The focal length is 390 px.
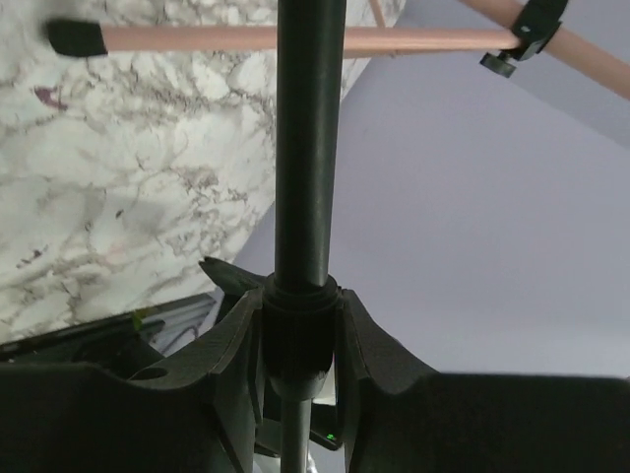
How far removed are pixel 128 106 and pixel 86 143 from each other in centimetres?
4.2

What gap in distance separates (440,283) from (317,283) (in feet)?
2.397

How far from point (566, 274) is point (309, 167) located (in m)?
0.839

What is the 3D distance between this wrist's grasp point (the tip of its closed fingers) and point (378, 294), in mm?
685

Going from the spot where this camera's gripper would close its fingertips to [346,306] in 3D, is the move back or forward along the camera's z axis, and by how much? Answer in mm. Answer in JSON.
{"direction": "back", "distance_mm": 37}

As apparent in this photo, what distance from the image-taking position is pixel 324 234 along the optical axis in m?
0.115

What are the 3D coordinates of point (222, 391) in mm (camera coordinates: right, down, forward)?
(-17, 27, 69)

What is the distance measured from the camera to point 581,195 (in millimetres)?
774

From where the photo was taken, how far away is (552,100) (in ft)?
2.545

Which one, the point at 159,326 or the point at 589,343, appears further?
the point at 589,343

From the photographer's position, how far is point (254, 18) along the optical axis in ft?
1.185

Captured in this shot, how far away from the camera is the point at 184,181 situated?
0.436 meters

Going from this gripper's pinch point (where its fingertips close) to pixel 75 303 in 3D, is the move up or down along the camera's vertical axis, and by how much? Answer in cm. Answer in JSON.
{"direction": "down", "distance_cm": 4.4}

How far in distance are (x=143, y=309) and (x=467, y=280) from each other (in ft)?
1.999

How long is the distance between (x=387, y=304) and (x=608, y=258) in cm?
44.9

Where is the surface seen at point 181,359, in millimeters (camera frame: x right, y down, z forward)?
(-27, 23, 75)

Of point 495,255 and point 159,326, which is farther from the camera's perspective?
point 495,255

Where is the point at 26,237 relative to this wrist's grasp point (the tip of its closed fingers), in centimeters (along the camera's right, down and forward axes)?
(-20.8, -2.1, 13.1)

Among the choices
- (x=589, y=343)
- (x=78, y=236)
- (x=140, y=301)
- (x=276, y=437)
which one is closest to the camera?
(x=276, y=437)

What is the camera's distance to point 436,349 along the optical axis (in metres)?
0.795

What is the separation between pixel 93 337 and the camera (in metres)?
0.461

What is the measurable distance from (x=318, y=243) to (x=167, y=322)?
25.09 inches

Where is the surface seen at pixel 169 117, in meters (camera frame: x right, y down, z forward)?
(-0.132, -0.110, 0.342)

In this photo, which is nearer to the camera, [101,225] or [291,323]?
[291,323]

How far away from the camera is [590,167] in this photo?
0.774 m

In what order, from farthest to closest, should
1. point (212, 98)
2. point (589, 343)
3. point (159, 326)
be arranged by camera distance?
point (589, 343), point (159, 326), point (212, 98)

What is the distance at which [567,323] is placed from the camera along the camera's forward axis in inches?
30.07
